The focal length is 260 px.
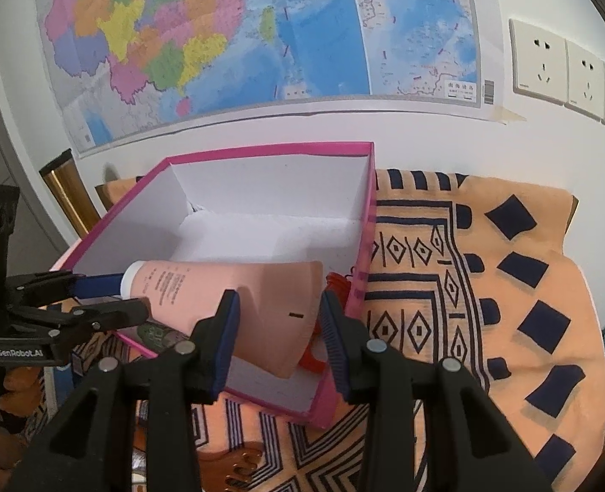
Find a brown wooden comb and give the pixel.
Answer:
(237,471)

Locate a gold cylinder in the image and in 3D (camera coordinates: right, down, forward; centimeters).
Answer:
(70, 191), at (-45.3, -10.2, 35.4)

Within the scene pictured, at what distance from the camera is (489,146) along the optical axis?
0.235 meters

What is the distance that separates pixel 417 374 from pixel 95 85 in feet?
2.144

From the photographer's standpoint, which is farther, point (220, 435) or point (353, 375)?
point (220, 435)

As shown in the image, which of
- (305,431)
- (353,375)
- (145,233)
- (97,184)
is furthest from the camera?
(97,184)

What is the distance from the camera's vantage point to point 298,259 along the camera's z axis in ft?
0.964

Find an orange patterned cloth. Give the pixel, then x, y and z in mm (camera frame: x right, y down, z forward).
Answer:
[479, 289], at (187, 47, 227)

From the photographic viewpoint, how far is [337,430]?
0.540 feet

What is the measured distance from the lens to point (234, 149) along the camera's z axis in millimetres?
293

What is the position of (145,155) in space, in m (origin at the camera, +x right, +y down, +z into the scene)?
(-0.315, -0.181, 0.436)

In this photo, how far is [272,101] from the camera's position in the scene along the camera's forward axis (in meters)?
0.294

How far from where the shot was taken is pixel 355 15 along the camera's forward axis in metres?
0.190

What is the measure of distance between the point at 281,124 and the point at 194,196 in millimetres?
174

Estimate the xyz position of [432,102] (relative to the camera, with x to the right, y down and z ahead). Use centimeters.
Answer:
(14.9, -15.6, 23.3)

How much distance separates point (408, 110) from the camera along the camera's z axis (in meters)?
0.251

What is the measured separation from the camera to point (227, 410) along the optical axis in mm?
186

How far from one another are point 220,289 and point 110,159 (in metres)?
0.589

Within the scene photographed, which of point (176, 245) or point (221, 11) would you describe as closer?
point (221, 11)

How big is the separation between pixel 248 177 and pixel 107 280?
0.209 meters
